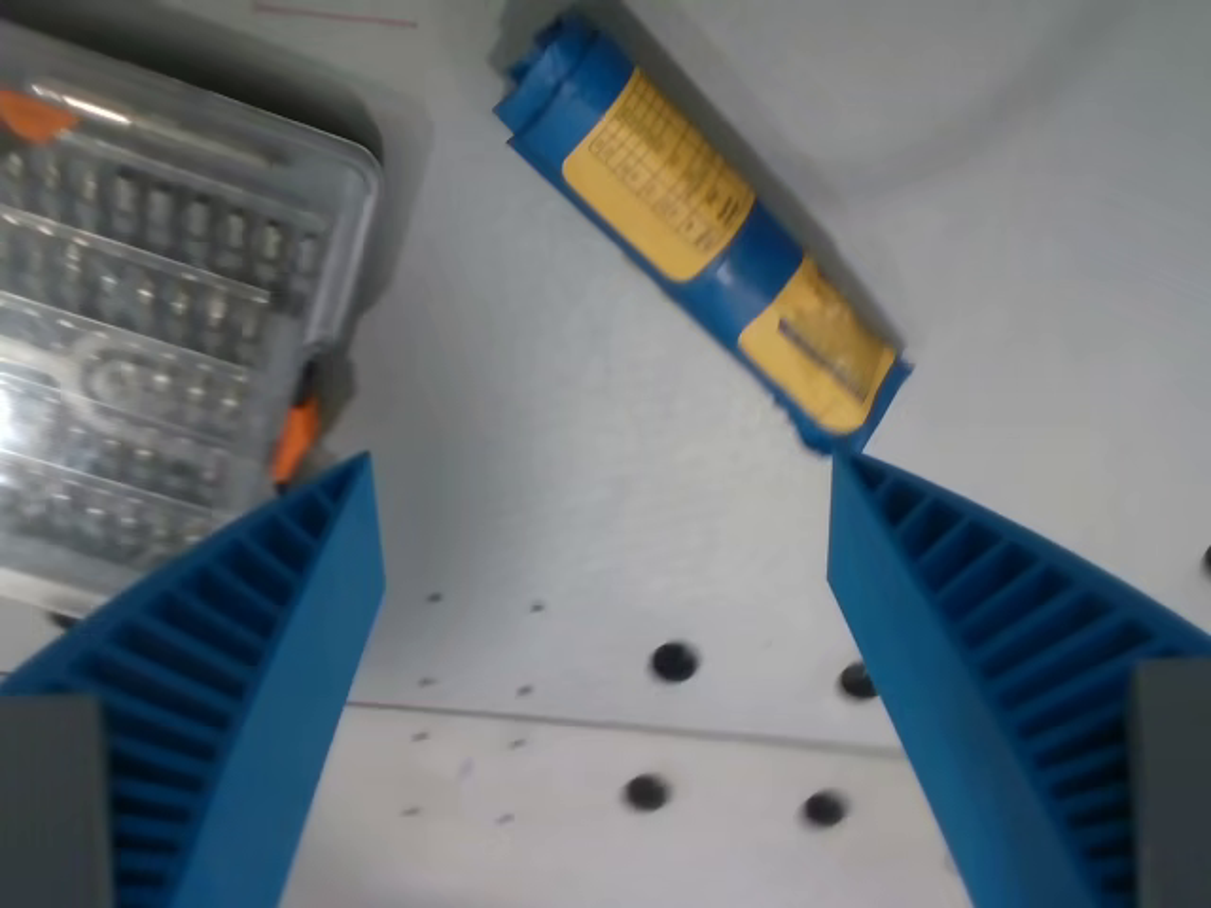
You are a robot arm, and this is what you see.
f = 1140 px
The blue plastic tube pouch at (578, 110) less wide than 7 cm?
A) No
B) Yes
B
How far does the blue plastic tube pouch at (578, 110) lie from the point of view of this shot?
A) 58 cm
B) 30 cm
B
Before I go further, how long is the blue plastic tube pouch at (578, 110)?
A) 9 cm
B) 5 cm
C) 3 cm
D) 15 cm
D
